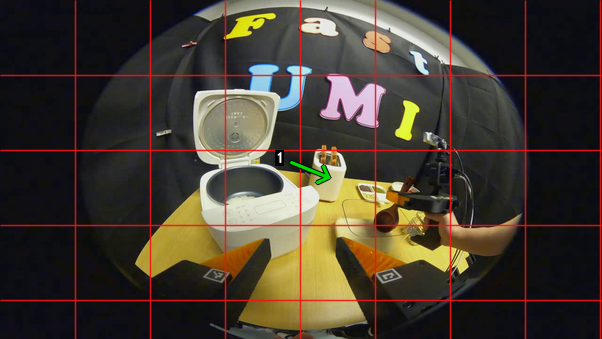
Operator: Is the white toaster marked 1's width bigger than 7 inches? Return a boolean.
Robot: False
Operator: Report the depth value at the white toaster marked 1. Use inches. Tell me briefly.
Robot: About 20.5 inches.
